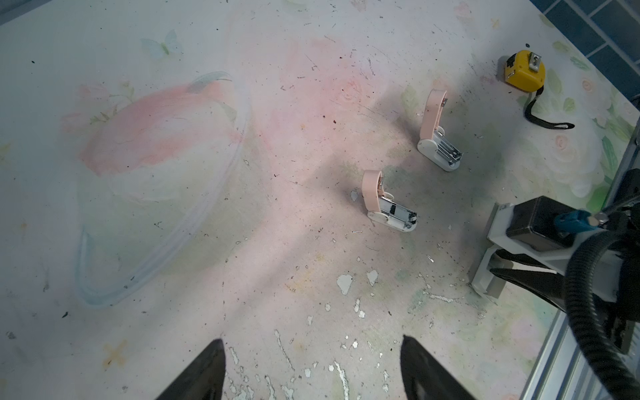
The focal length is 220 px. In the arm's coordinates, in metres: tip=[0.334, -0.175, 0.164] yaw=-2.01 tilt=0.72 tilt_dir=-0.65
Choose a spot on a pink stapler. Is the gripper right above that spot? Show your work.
Pink stapler: at (434, 146)
Spot straight below the gripper: (283, 303)
Offset right in the picture ≈ 0.188 m
Offset up in the picture ≈ 0.178 m
Picture right, in the arm's axes = (cos(yaw), sin(yaw)) = (cos(-2.01), sin(-2.01)) = (-0.425, -0.905)
Picture up, in the arm's axes = (-sin(yaw), cos(yaw)) = (0.905, -0.425)
Move = offset right · picture right + offset up · picture up = 0.188 · (-0.425, -0.905) + 0.178 · (0.905, -0.425) = (0.081, -0.246) m
New position = tip + move = (0.334, -0.175) + (0.081, -0.246) = (0.415, -0.421) m
Length of the move = √(0.081² + (-0.246)²) = 0.259 m
Lined up (within 0.02 m)? 0.259 ≥ 0.02, so no
